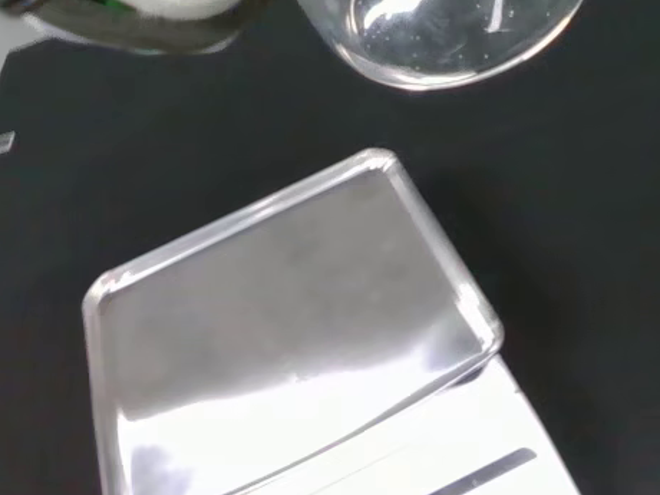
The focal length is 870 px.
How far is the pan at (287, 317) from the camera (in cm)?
40.8
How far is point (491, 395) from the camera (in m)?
0.370
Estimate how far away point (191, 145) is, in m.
0.613
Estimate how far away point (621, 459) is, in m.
0.338
